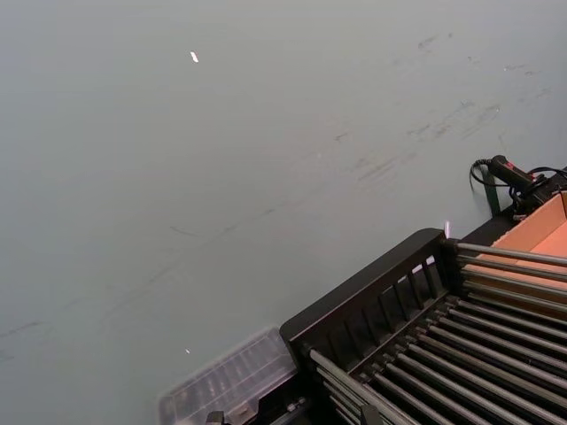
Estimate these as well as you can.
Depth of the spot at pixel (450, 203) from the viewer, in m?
0.521 meters.
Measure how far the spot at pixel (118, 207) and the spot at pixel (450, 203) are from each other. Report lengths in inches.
17.5 inches.
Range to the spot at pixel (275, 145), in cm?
39.7 centimeters.
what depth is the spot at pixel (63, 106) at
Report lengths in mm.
310 millimeters.
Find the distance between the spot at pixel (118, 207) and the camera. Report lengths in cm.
33.6 centimeters.
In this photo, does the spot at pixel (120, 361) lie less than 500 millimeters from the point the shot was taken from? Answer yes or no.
Yes.
